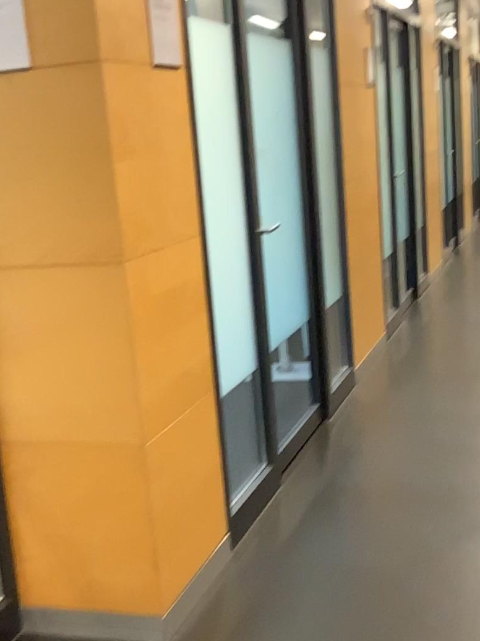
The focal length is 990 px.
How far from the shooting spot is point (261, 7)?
159 inches

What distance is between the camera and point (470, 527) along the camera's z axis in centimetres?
340

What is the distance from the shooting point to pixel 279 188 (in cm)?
421

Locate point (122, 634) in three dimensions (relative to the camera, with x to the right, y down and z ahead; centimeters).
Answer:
(-33, 89, 276)

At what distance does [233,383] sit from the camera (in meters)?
3.48

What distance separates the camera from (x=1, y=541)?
2.82 meters

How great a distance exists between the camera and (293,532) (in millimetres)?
3488

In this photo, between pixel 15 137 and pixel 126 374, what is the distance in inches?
26.6

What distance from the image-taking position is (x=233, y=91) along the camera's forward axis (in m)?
3.63

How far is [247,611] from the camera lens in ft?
9.55

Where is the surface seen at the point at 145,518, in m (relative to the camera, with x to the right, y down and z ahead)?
(-0.26, 0.54, 2.69)

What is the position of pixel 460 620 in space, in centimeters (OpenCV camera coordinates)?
(62, 84, 275)

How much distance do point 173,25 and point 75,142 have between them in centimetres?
59

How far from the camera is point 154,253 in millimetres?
2762
